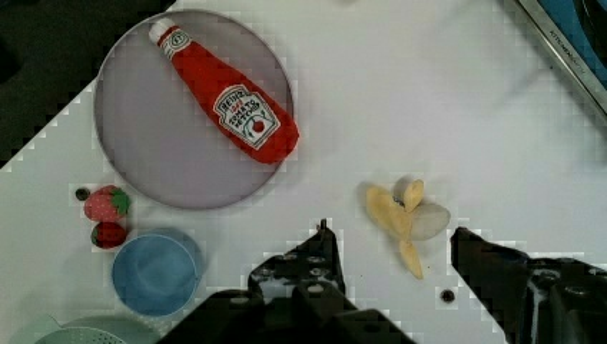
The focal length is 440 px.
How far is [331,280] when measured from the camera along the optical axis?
0.12 m

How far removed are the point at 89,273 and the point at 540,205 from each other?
592 mm

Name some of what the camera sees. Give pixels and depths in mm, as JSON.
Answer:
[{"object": "banana", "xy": [401, 215], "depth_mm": 574}]

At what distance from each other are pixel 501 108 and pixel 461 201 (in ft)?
0.45

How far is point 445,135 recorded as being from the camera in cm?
58.7

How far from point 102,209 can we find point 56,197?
0.07 meters

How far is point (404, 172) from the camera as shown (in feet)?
1.91

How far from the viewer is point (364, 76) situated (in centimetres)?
58.9

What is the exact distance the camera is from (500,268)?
139 millimetres

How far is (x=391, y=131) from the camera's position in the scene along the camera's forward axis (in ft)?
1.92

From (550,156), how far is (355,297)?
316 millimetres

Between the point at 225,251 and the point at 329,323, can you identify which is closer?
the point at 329,323

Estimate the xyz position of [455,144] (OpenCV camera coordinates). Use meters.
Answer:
(0.191, -0.036, 0.587)

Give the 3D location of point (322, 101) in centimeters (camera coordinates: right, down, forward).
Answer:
(1.6, -9.3, 58.9)

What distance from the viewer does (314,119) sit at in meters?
0.58

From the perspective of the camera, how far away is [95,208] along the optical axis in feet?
1.82
